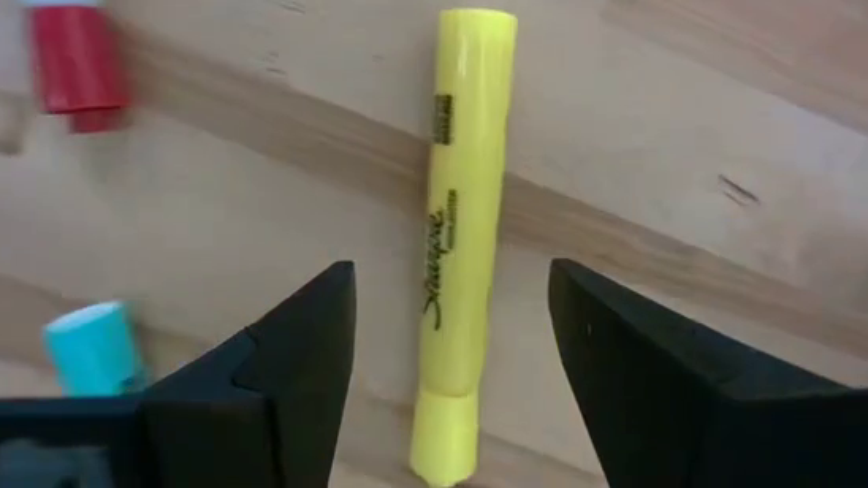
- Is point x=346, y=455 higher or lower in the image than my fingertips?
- Lower
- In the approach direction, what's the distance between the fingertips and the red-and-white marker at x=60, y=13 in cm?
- 2.7 cm
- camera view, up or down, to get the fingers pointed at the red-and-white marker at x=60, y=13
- Up
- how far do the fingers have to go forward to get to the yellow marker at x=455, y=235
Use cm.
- 1.9 cm
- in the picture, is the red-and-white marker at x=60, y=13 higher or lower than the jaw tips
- Higher
